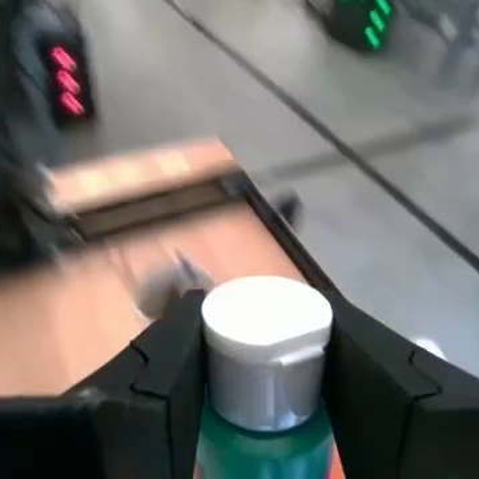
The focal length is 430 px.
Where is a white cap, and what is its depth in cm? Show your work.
Pixel: (268, 313)
Edge pixels: (204, 319), (331, 319)
Size in pixels = 331 - 204 = 127 px
Actual size: about 2.6 cm
Distance = focal length * actual size / size in pixels = 430 * 2.6 / 127 = 8.8 cm
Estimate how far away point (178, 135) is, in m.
2.359
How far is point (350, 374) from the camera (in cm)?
7.9
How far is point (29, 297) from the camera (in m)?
0.567
